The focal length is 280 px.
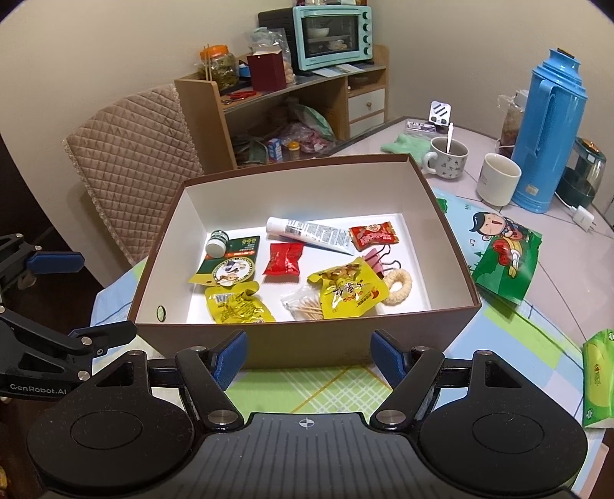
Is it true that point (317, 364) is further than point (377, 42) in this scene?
No

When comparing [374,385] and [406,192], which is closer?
[374,385]

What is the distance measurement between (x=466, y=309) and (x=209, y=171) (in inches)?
43.71

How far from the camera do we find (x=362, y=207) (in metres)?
0.441

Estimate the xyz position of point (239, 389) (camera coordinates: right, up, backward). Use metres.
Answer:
(-0.079, -0.146, -0.310)

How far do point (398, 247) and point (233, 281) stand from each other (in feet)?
0.793

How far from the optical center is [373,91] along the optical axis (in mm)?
1169

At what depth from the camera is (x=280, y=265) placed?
0.391m

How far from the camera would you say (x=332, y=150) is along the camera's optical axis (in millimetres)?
641

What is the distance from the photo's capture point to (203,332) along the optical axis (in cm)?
24.3

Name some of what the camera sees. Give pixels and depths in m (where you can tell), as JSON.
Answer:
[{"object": "green snack bag", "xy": [507, 261], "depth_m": 0.314}, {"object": "checked tablecloth", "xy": [307, 388], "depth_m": 0.307}, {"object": "brown box", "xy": [303, 346], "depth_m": 0.267}, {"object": "table", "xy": [495, 330], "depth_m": 0.320}, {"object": "blue flask", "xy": [547, 131]}, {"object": "printed tube", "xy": [311, 232], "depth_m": 0.425}]

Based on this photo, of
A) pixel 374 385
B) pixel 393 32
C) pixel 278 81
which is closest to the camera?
pixel 374 385

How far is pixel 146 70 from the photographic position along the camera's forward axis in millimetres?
787

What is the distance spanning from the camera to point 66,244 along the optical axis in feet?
3.203

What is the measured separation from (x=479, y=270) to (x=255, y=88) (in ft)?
3.069

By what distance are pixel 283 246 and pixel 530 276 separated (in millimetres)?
354

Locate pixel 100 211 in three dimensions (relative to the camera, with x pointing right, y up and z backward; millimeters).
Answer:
(-693, 184, -771)

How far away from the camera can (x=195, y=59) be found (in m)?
0.888
